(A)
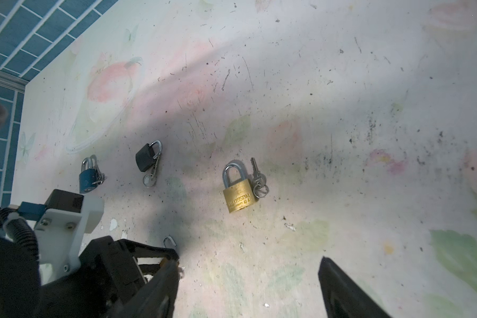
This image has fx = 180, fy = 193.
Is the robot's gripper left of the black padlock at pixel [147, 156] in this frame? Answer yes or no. No
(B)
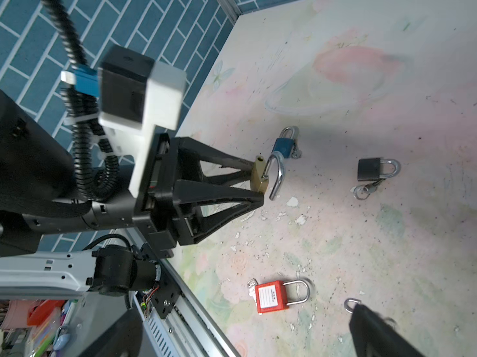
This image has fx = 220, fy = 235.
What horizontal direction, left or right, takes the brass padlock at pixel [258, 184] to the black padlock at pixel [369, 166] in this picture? right
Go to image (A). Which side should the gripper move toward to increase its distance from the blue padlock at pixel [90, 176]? right
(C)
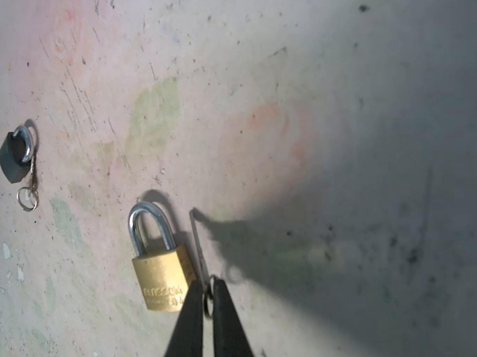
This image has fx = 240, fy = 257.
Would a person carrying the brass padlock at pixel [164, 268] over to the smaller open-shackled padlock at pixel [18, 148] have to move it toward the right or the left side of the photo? left
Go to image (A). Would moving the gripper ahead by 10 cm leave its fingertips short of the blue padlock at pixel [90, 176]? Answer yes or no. Yes
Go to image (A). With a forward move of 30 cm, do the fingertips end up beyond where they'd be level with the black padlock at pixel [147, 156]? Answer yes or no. Yes
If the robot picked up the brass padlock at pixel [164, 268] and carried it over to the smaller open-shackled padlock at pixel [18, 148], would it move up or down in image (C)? up
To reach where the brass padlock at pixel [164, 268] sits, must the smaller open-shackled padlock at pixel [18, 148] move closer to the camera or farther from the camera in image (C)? closer
